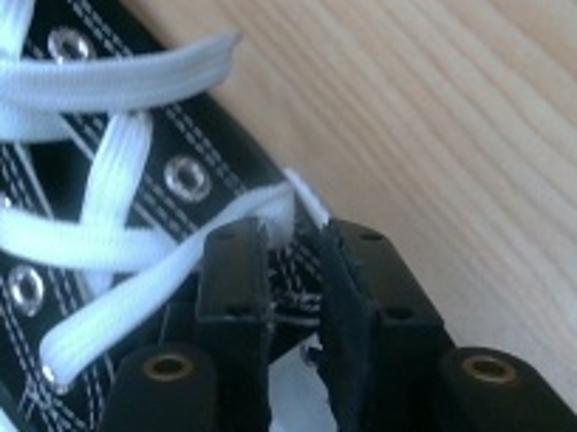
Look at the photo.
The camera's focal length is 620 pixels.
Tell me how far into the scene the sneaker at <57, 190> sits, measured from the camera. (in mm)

Looks like 144 millimetres.

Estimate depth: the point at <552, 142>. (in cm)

It's about 18.8 centimetres away.

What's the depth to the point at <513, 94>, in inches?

Looks like 7.5 inches.

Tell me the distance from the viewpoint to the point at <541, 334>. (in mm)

Close to 172 millimetres.

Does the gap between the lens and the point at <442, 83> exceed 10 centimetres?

yes

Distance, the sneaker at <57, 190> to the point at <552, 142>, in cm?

About 14.0 centimetres apart.

